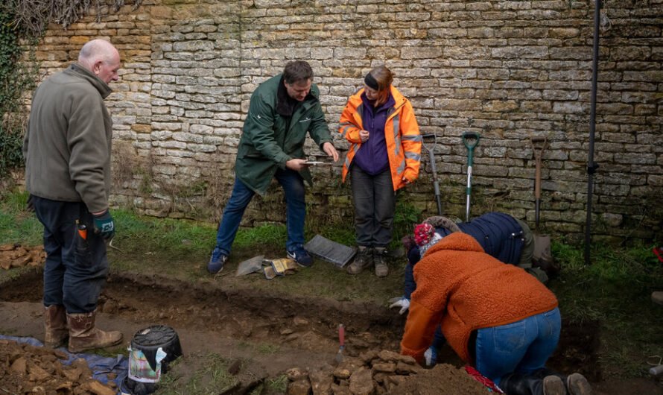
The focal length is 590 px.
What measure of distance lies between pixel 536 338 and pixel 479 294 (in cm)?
46

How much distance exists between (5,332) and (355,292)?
3040mm

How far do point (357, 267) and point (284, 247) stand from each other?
1.10 m

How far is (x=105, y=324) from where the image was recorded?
5277 mm

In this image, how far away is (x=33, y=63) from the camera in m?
8.03

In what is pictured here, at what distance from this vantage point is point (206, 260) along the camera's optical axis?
20.8ft

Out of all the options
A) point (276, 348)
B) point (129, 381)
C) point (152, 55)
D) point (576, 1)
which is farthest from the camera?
point (152, 55)

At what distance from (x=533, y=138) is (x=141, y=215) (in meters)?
4.93

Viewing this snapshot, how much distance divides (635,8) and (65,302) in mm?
5750

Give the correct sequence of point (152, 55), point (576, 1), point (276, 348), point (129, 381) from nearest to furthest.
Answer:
point (129, 381) < point (276, 348) < point (576, 1) < point (152, 55)

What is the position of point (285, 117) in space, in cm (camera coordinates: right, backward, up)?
(-45, -571, 78)

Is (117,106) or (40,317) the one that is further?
(117,106)

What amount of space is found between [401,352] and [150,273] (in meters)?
3.10

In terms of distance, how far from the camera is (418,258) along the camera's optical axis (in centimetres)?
420

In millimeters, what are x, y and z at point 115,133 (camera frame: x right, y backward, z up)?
(-2837, -7727, 848)

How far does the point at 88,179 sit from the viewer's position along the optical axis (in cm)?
402

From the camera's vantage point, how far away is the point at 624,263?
5.79 metres

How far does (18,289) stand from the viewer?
5902 millimetres

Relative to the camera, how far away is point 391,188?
5766 mm

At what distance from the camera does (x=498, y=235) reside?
4.55 meters

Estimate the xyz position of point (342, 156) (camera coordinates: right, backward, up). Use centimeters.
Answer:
(12, -671, 46)

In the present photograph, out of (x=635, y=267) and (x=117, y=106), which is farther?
(x=117, y=106)

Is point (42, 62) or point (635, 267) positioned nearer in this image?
point (635, 267)
